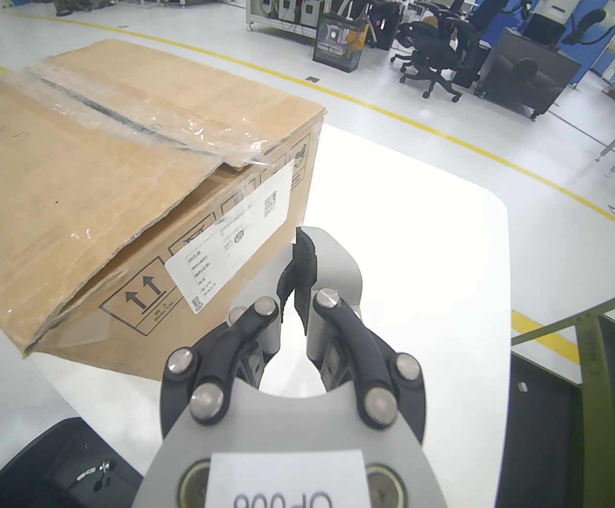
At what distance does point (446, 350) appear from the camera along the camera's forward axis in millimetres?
245

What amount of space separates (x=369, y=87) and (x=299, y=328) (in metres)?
2.436

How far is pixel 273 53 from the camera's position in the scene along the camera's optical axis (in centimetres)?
222.6

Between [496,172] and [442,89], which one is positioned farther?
[442,89]

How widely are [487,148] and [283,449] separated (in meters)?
2.351

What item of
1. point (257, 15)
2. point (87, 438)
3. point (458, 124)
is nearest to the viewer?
point (87, 438)

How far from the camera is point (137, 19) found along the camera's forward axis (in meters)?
2.483

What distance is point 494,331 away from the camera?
263 millimetres

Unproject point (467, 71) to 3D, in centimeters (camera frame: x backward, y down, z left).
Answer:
(-236.5, -192.1, -185.1)

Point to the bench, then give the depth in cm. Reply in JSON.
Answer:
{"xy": [412, 241], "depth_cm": 32.1}

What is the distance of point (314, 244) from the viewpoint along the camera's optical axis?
4.25 inches

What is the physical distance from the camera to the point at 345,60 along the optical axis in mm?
2178

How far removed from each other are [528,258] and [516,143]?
1.319 m

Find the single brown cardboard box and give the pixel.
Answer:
[95,183]

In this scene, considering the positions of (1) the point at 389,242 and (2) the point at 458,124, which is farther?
(2) the point at 458,124

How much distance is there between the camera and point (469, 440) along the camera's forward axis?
0.199 metres

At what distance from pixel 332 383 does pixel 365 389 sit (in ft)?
0.097

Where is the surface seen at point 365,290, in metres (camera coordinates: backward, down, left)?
(-0.275, 0.054, -0.077)

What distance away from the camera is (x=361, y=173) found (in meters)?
0.387
